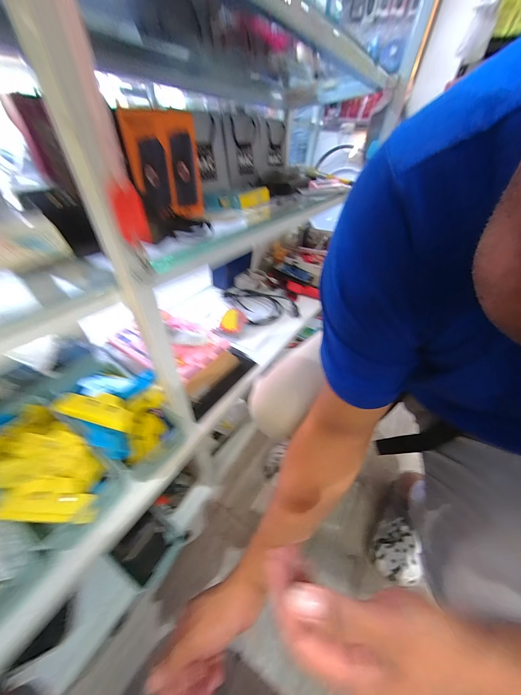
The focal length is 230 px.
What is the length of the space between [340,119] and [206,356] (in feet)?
8.288

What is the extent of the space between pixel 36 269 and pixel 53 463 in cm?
25.2

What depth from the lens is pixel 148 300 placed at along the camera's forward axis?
0.823 ft

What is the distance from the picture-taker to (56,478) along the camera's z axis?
304 millimetres

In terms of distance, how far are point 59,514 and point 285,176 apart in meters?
0.957

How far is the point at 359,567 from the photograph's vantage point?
1.781ft

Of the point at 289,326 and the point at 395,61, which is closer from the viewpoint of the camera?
the point at 289,326

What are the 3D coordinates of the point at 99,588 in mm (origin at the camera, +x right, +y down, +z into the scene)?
(-336, 501, 479)

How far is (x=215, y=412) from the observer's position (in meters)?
0.485

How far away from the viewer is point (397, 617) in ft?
0.533

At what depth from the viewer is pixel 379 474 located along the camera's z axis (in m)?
0.690

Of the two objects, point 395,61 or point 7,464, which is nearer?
point 7,464

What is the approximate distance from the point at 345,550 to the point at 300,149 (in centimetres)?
241.3

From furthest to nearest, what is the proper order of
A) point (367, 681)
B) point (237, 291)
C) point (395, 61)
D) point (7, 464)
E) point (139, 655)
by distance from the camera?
1. point (395, 61)
2. point (237, 291)
3. point (139, 655)
4. point (7, 464)
5. point (367, 681)

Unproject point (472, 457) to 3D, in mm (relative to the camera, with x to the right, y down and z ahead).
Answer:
(296, 154, 323)

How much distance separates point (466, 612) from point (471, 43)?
219.8 centimetres

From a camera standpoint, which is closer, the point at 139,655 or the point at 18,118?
the point at 18,118

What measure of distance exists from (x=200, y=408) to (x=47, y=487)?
24.2cm

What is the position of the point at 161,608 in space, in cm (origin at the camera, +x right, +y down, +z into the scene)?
(-20.8, 54.8, 48.5)

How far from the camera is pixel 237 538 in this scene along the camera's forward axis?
0.567 m

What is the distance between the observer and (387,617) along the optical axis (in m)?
0.161

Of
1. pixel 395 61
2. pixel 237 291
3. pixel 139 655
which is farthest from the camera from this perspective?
pixel 395 61

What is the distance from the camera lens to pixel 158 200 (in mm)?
465
